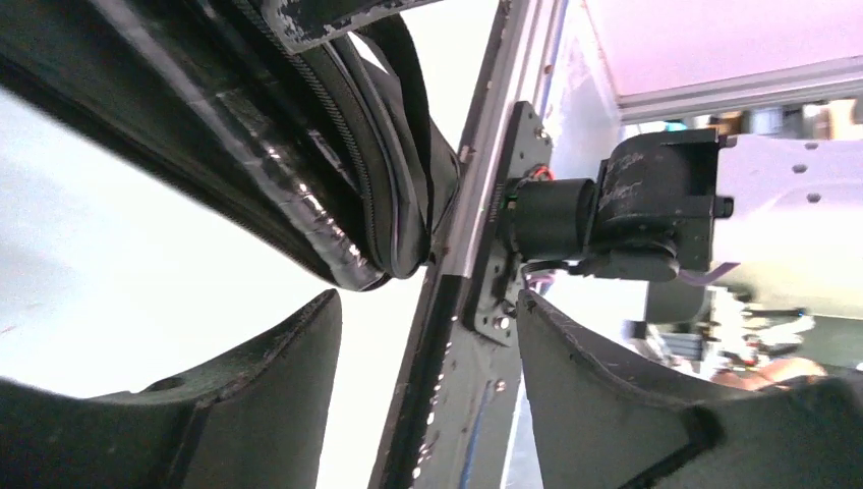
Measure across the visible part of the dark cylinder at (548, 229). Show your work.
True size ≈ 5.8 cm
Opposite edges: (548, 181), (548, 259)
Apparent size = 259 - 181 = 78 px
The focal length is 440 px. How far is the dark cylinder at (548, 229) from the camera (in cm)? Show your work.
Depth = focal length · true size / apparent size = 440 · 5.8 / 78 = 32.7 cm
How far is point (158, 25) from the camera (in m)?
0.141
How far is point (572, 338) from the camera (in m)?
0.099
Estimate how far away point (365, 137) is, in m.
0.160
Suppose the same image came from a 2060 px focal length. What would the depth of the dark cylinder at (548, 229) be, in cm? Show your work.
Depth = focal length · true size / apparent size = 2060 · 5.8 / 78 = 153.2 cm
